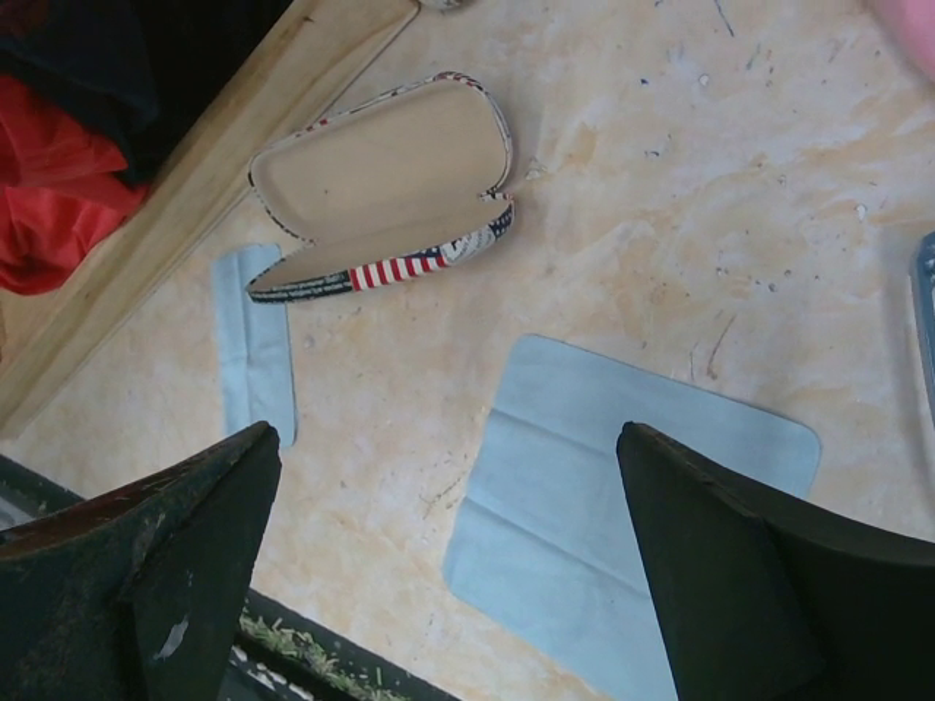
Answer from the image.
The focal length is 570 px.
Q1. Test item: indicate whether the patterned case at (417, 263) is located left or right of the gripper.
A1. Left.

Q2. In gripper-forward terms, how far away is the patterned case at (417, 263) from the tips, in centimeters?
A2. Roughly 11.2 cm.

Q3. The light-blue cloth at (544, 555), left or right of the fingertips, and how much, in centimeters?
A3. Right by 3.9 cm.

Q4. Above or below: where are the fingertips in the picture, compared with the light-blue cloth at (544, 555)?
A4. Above.

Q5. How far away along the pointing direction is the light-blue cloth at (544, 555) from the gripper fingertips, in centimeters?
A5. Roughly 1.9 cm.

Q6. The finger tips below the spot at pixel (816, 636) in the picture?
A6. No.

